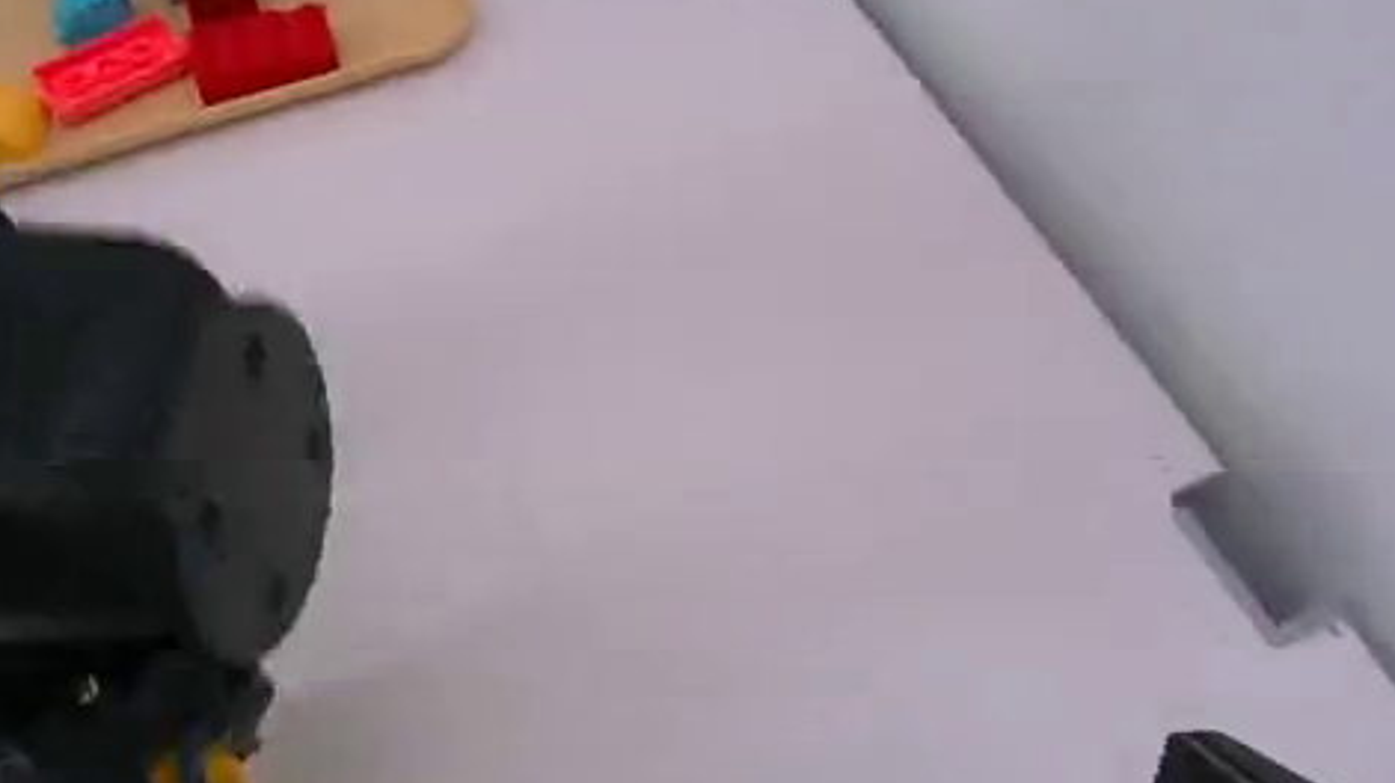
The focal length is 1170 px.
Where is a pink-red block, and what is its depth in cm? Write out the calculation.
Pixel: (123, 66)
Edges: (46, 100), (180, 36)
Span in pixels = √((180 - 46)² + (100 - 36)²) = 148 px
Real span ≈ 6.5 cm
Distance from the camera = focal length × real span / span in pixels = 1170 × 6.5 / 148 = 51.4 cm
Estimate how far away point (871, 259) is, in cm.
49.7
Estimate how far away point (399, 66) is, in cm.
53.9
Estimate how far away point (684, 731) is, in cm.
39.4
